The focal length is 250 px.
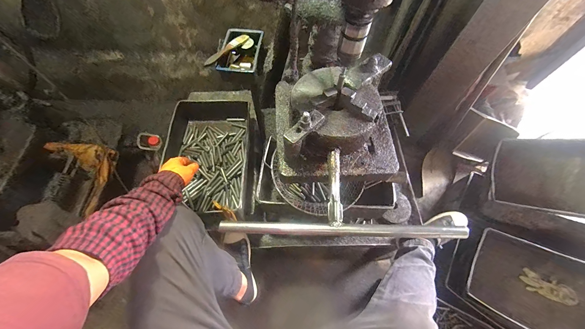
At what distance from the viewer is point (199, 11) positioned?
1.27 metres

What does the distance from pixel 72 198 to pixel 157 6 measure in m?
1.03

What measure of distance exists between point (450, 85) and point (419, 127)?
0.892 feet

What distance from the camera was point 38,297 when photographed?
0.26 m

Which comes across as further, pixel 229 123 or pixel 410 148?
pixel 410 148

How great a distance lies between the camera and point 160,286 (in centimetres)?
50.5

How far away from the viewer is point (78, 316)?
0.937 feet

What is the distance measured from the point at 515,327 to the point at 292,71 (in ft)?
4.98

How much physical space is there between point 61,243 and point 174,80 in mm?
1620

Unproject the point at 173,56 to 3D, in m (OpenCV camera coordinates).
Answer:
(-0.751, -0.682, 1.577)

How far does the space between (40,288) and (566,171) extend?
180.1cm

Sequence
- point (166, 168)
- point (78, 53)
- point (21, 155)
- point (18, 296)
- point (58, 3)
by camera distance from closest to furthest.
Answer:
point (18, 296)
point (166, 168)
point (21, 155)
point (58, 3)
point (78, 53)

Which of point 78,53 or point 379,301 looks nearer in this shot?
point 379,301

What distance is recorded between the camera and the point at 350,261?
1.38 m

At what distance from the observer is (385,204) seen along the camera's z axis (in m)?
0.84

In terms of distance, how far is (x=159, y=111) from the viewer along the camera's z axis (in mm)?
1884

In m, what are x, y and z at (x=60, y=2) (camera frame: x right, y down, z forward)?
(-1.076, -0.751, 1.153)

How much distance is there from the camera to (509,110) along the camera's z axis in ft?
5.87

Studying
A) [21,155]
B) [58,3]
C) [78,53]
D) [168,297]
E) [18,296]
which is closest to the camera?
[18,296]

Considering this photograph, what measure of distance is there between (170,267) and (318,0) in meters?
0.64

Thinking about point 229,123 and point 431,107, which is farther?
point 431,107

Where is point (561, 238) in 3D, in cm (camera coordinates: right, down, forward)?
(121.4, 33.5, 112.3)

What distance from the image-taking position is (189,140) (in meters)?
0.99
